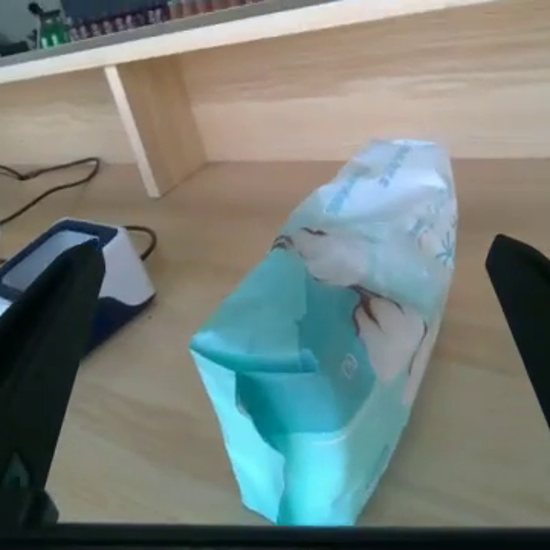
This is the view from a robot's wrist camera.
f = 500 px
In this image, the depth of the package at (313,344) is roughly 178 millimeters.
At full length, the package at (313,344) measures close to 212 millimeters.
